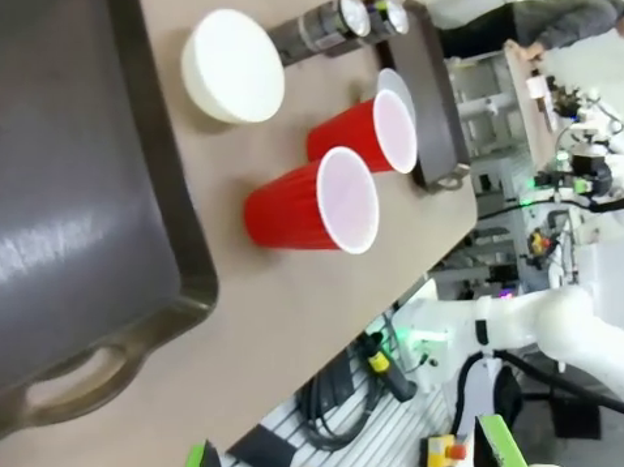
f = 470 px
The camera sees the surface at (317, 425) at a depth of 0.730m.
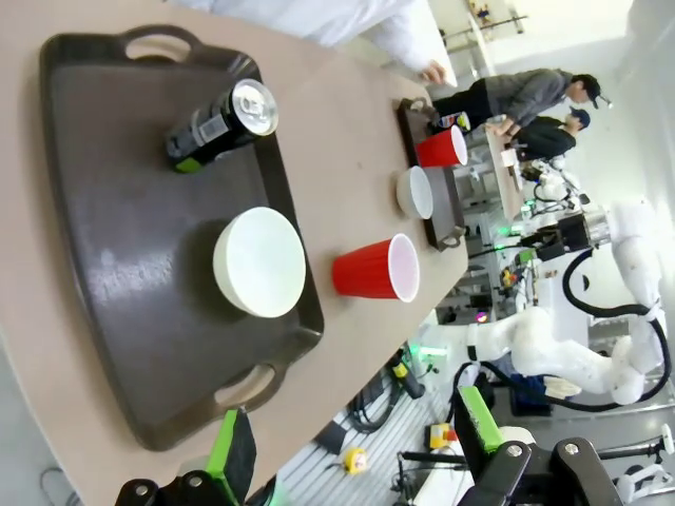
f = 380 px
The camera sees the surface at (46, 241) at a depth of 0.244m.
